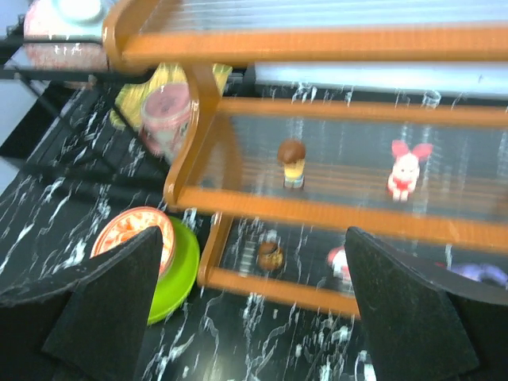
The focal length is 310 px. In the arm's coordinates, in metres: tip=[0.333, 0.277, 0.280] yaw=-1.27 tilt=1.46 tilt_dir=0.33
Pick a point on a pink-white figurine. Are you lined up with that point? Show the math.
Pink-white figurine: at (405, 175)
Where the gripper would land if lowered straight down: (305, 331)
Offset right in the picture ≈ 0.102 m
Offset up in the picture ≈ 0.080 m
Picture right, in the arm's axes = (cos(yaw), sin(yaw)) = (cos(-1.27), sin(-1.27)) = (0.296, -0.955)
Picture up, in the arm's axes = (-sin(yaw), cos(yaw)) = (0.955, 0.296)
Move = offset right * picture right + offset up * picture up = 0.102 * (0.296, -0.955) + 0.080 * (0.955, 0.296) = (0.107, -0.074) m
Goal = tip + move = (0.333, 0.277) + (0.107, -0.074) = (0.440, 0.203) m
Length of the move = sqrt(0.107^2 + (-0.074)^2) = 0.130 m
Lined up (within 0.02 m)? 0.130 >= 0.02, so no
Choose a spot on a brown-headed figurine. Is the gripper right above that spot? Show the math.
Brown-headed figurine: at (291, 152)
Where the gripper would land if lowered straight down: (305, 331)
Offset right in the picture ≈ 0.017 m (as if seen from straight overhead; perspective puts the point's pixel left of the landing spot)
Offset up in the picture ≈ 0.102 m
Picture right, in the arm's axes = (cos(yaw), sin(yaw)) = (cos(-1.27), sin(-1.27)) = (0.296, -0.955)
Picture up, in the arm's axes = (-sin(yaw), cos(yaw)) = (0.955, 0.296)
Move = offset right * picture right + offset up * picture up = 0.017 * (0.296, -0.955) + 0.102 * (0.955, 0.296) = (0.102, 0.014) m
Goal = tip + move = (0.333, 0.277) + (0.102, 0.014) = (0.435, 0.291) m
Length of the move = sqrt(0.102^2 + 0.014^2) = 0.103 m
Lined up (within 0.02 m)? 0.103 >= 0.02, so no
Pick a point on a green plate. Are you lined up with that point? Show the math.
Green plate: at (173, 287)
Where the gripper would land if lowered straight down: (305, 331)
Offset right in the picture ≈ -0.169 m
Offset up in the picture ≈ 0.060 m
Picture right, in the arm's axes = (cos(yaw), sin(yaw)) = (cos(-1.27), sin(-1.27)) = (0.296, -0.955)
Picture up, in the arm's axes = (-sin(yaw), cos(yaw)) = (0.955, 0.296)
Move = offset right * picture right + offset up * picture up = -0.169 * (0.296, -0.955) + 0.060 * (0.955, 0.296) = (0.007, 0.179) m
Goal = tip + move = (0.333, 0.277) + (0.007, 0.179) = (0.340, 0.456) m
Length of the move = sqrt(0.007^2 + 0.179^2) = 0.179 m
Lined up (within 0.02 m)? 0.179 >= 0.02, so no
